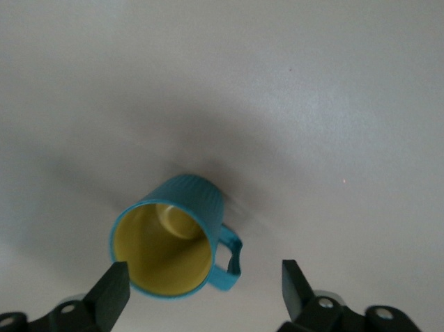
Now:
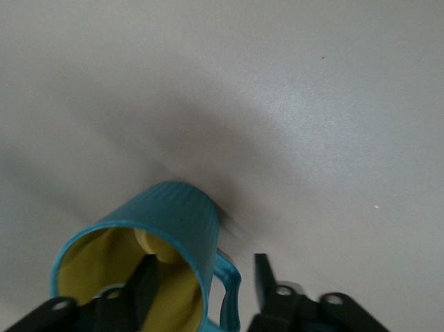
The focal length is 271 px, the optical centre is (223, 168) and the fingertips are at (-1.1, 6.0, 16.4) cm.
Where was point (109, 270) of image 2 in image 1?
[144, 242]
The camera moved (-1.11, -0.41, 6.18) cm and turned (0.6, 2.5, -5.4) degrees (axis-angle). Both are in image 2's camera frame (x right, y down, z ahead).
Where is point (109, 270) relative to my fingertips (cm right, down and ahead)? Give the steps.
Match in image 1: (144, 242)
Lens distortion: small
With the camera's turn undone = (144, 242) rotated by (-0.6, -2.5, 5.4) degrees = (124, 238)
Disparity in y = 238 − 270 = -32 px
Pixels from centre = 238 − 168 = 70 px
Depth = (focal length × move down − pixels from centre × move ahead) / disparity = (271 × (-0.41) − 70 × 6.18) / (-32) = (-111.11 − 432.6) / (-32) = -543.71 / (-32) = 17.0 cm
Right of the camera = (x − centre x) × depth / focal length = (109 − 223) × 17.0 / 271 = -7.2 cm
Down from the camera = (y − centre y) × depth / focal length = (270 − 168) × 17.0 / 271 = 6.4 cm
Offset = (right, down, depth) − fingertips = (-7.2, 6.4, 17.0) − (-1.1, 6.0, 16.4) = (-6.1, 0.4, 0.6) cm
Between the fingers? no
